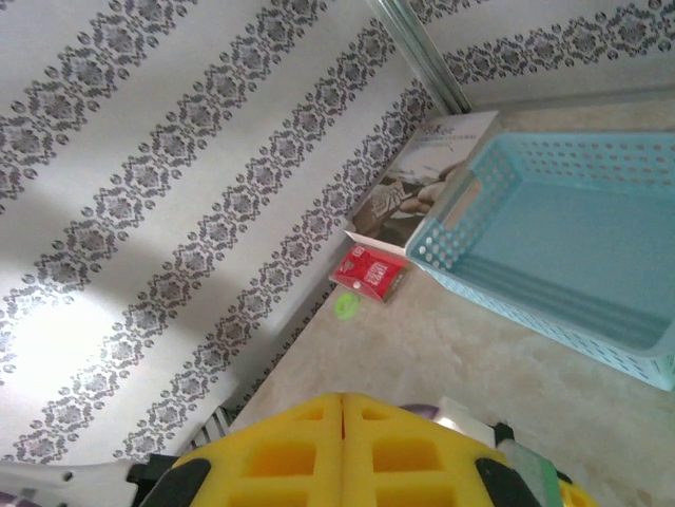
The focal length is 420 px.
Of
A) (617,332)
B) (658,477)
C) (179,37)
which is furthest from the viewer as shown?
(179,37)

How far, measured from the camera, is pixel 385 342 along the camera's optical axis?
569 millimetres

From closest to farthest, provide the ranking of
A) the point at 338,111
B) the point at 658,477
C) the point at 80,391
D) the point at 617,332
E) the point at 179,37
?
the point at 658,477, the point at 617,332, the point at 179,37, the point at 80,391, the point at 338,111

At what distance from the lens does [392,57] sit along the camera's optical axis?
748 millimetres

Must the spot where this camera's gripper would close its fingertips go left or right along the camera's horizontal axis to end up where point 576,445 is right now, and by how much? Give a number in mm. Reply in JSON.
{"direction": "right", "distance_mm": 204}

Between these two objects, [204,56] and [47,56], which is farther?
[204,56]

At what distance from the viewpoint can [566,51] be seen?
58.2 cm

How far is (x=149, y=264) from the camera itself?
632mm

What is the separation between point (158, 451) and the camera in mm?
709

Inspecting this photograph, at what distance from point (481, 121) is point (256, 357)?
55.8 cm

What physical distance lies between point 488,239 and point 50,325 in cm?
62.5

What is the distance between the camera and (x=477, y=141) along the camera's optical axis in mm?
635

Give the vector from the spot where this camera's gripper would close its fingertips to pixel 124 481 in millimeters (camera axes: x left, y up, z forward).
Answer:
(132, -103, 161)

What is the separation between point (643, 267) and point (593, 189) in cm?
12.9

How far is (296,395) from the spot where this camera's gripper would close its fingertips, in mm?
562

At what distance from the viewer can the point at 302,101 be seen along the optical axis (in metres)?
0.687

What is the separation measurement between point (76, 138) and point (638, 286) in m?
0.681

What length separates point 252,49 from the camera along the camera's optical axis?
2.063 ft

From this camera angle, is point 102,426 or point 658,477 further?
point 102,426

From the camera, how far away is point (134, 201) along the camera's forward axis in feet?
1.972

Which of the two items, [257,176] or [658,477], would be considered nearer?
[658,477]

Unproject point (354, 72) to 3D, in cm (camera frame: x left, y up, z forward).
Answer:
(-3.0, 32.3, 72.0)

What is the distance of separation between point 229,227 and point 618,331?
0.543 metres

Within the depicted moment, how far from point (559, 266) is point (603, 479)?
215 millimetres

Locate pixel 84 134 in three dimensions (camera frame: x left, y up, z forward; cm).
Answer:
(33.9, 16.5, 55.2)

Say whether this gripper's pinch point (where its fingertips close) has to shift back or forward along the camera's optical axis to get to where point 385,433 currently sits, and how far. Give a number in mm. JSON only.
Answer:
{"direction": "back", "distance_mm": 22}

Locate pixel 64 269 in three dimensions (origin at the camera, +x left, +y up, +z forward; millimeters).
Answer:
(384, -17, 578)
